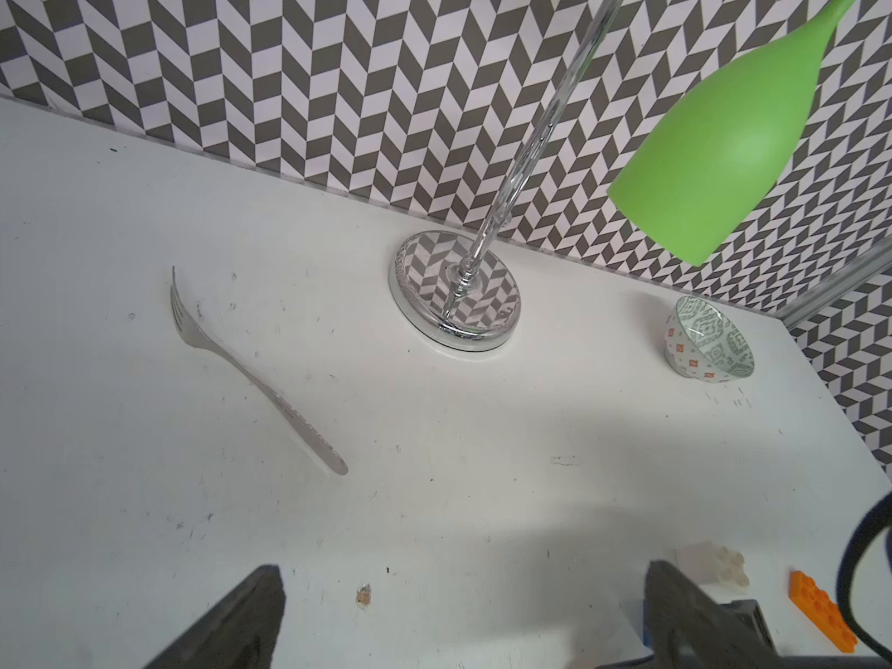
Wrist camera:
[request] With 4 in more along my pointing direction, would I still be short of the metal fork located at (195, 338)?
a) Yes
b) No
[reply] a
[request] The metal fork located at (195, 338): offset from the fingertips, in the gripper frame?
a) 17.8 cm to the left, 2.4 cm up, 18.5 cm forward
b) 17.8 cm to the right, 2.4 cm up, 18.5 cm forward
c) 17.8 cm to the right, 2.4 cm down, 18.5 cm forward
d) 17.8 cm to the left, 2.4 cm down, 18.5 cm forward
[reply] d
